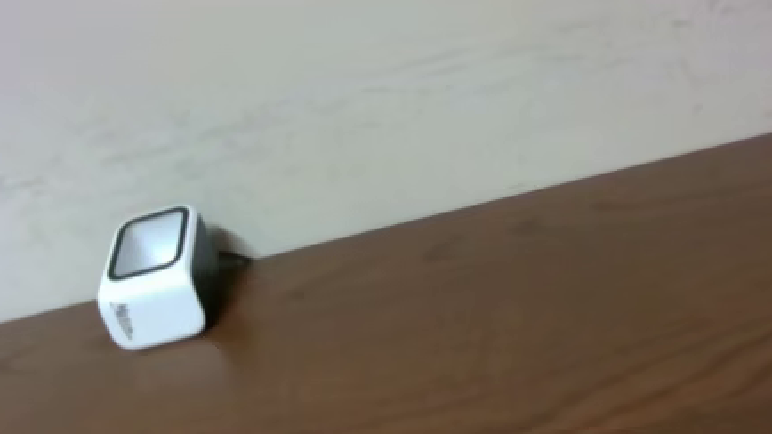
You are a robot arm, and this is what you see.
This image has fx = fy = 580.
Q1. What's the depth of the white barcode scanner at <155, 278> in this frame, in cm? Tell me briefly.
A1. Around 48cm.

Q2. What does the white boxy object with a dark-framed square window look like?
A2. A small desktop barcode scanner

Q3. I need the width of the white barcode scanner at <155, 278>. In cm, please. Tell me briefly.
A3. Just about 10cm.

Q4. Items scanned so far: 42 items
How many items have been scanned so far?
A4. 42 items

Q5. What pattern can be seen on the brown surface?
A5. The brown surface has a faint wood-grain pattern.

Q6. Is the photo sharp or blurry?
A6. The photo is blurry, with soft edges and little fine detail.

